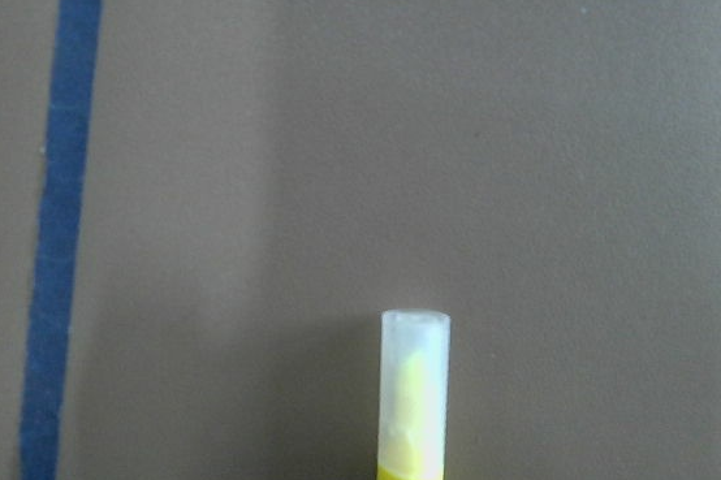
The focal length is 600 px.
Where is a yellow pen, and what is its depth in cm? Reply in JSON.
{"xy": [417, 334], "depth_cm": 13.9}
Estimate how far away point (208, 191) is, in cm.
14.5
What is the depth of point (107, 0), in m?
0.142
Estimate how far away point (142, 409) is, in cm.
14.9
